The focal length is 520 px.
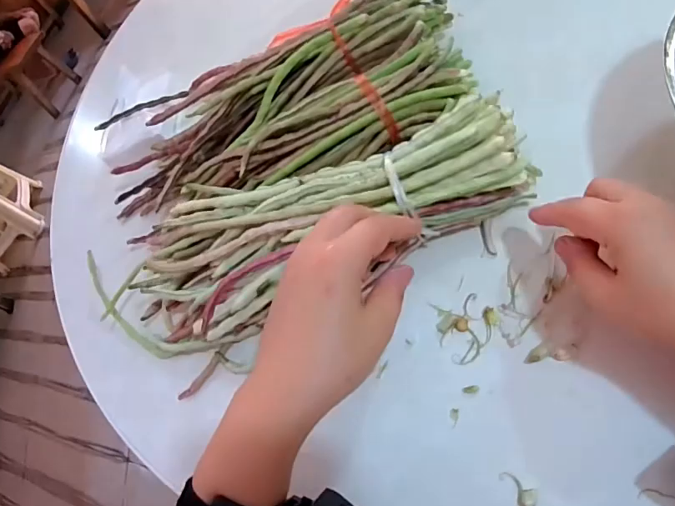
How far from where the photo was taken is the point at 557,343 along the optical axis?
1.023 feet

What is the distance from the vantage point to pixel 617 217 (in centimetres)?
24.6

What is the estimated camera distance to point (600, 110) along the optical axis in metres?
0.38

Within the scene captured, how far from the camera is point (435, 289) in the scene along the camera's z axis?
1.202 ft

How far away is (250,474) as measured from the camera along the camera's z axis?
9.93 inches

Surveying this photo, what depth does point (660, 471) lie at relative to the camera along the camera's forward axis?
9.96 inches

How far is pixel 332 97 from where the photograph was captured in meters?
0.40
